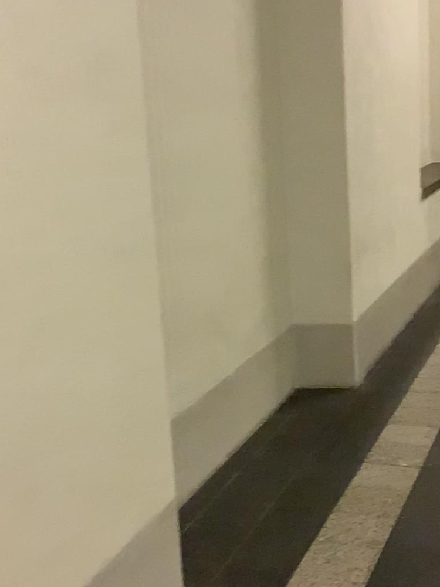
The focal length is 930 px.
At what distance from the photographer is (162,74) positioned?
2.91 m

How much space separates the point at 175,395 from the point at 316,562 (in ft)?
2.31

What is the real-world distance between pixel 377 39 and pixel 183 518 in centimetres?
251

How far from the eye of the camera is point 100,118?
203 cm

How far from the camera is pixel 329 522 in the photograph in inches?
113

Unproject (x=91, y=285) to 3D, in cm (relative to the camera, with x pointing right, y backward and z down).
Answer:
(-28, -202, -2)

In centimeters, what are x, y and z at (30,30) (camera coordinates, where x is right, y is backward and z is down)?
(-36, -177, -50)

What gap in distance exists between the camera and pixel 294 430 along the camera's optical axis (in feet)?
11.9

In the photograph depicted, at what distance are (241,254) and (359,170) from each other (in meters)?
0.89

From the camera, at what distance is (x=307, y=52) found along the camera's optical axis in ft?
12.9

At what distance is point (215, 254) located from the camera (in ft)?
10.9

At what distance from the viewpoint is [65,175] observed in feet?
6.23

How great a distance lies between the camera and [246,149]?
359 centimetres

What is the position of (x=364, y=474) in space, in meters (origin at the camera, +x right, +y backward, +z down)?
(0.49, -3.19, 0.62)

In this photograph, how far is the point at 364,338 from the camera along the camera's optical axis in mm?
4354
